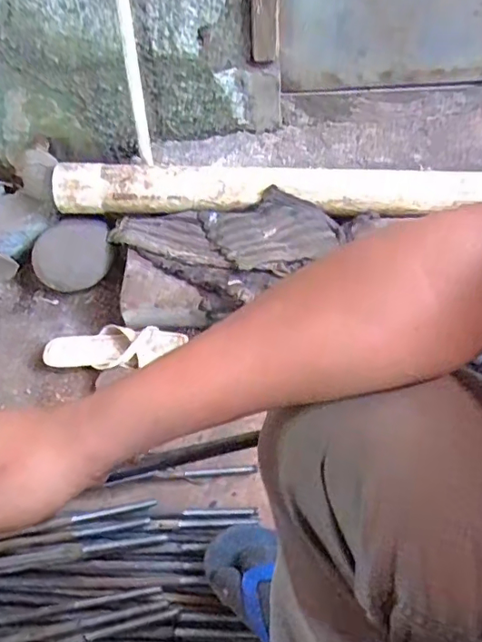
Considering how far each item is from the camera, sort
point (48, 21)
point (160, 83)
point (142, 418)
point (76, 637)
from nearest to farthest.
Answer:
point (142, 418) → point (76, 637) → point (48, 21) → point (160, 83)

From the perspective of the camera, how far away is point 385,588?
0.258 meters

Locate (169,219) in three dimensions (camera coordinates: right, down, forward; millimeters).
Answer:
(-138, -196, 1011)

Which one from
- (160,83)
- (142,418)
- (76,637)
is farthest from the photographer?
(160,83)

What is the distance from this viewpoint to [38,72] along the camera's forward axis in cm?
101.5

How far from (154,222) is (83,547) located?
0.591 m

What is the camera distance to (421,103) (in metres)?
1.141

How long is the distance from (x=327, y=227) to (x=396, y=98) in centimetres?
39.4

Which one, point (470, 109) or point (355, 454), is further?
point (470, 109)

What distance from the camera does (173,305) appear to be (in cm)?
89.9

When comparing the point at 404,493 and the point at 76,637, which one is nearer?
the point at 404,493

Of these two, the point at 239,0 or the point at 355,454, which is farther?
the point at 239,0

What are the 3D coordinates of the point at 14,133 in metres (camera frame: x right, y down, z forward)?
(-0.477, -0.393, 1.101)

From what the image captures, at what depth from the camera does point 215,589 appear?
2.042 feet

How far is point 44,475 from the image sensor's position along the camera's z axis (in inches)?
9.69

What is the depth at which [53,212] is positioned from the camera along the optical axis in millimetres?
1093

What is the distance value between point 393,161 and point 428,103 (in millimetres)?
150

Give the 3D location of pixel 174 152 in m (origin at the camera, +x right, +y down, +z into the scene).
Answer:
(-0.141, -0.358, 1.110)

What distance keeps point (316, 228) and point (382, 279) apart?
74.9 centimetres

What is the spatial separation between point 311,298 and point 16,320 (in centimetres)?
86.2

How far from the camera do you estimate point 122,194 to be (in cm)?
100.8

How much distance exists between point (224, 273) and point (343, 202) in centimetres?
27.9

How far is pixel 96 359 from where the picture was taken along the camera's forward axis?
2.930 ft
